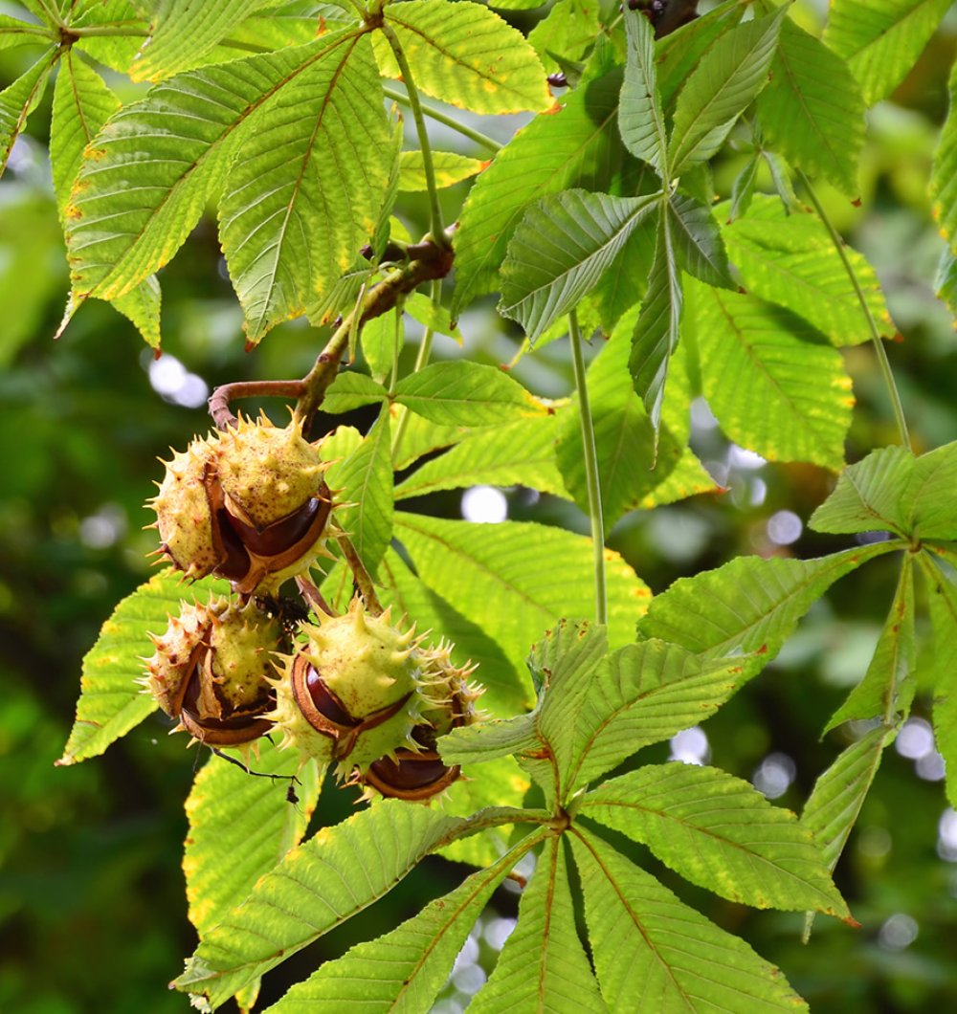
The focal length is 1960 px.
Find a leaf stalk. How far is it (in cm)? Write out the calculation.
Pixel: (589, 466)
Endpoints: (574, 314), (605, 621)
Size in pixels = sqrt((605 - 574)^2 + (621 - 314)^2) = 309 px
Real size ≈ 11.9 cm
Distance from the camera = focal length * real size / size in pixels = 1960 * 11.9 / 309 = 75.5 cm
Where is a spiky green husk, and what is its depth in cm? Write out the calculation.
Pixel: (215, 662)
Endpoints: (155, 696), (279, 624)
Size in pixels = sqrt((279 - 155)^2 + (696 - 624)^2) = 143 px
Real size ≈ 5.0 cm
Distance from the camera = focal length * real size / size in pixels = 1960 * 5.0 / 143 = 68.5 cm
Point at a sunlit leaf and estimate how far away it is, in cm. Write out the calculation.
Pixel: (313, 894)
Endpoints: (177, 987), (436, 811)
Size in pixels = sqrt((436 - 177)^2 + (987 - 811)^2) = 313 px
Real size ≈ 9.8 cm
Distance from the camera = focal length * real size / size in pixels = 1960 * 9.8 / 313 = 61.4 cm
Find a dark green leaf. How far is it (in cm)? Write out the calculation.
Pixel: (719, 837)
Endpoints: (605, 782), (846, 908)
Size in pixels = sqrt((846 - 605)^2 + (908 - 782)^2) = 272 px
Real size ≈ 8.7 cm
Distance from the camera = focal length * real size / size in pixels = 1960 * 8.7 / 272 = 62.7 cm
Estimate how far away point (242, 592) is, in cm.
67.6
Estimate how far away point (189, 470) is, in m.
0.66
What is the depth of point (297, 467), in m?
0.66
